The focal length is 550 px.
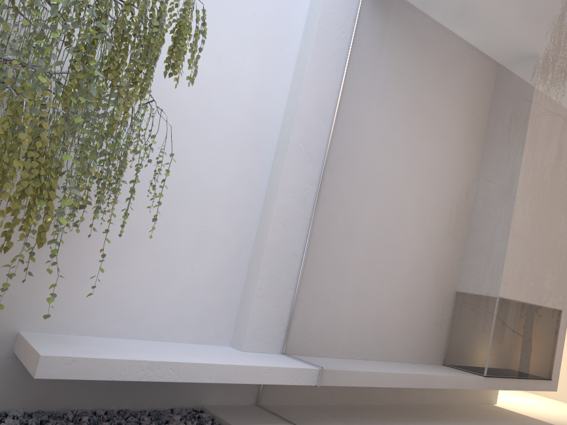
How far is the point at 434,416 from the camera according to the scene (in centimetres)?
252

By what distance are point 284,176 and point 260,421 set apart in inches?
62.4

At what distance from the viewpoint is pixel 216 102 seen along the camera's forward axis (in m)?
3.86

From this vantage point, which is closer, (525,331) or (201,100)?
(525,331)

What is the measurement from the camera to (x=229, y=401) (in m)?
3.89

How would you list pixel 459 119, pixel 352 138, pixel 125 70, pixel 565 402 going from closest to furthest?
pixel 565 402, pixel 125 70, pixel 459 119, pixel 352 138

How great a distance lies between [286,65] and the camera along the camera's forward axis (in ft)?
13.4

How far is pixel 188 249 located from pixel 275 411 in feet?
3.99

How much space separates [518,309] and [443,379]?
21.3 inches

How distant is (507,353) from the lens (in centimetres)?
223

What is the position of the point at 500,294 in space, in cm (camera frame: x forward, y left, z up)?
(234, -97, -37)

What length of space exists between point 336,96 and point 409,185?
1.21 meters

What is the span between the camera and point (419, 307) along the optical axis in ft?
9.16

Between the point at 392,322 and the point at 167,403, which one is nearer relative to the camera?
the point at 392,322

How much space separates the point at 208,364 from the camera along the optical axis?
122 inches

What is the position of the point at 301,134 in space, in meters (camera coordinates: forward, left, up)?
(3.93, -0.12, 0.54)

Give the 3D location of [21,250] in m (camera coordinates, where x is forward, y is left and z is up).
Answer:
(3.38, 1.32, -0.21)

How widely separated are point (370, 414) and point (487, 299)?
3.21ft

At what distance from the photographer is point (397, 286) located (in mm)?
2991

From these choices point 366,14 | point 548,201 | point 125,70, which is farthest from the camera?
point 366,14

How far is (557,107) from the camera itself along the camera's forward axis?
2.32 metres

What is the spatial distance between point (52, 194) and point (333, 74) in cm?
238

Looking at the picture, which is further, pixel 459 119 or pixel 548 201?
pixel 459 119
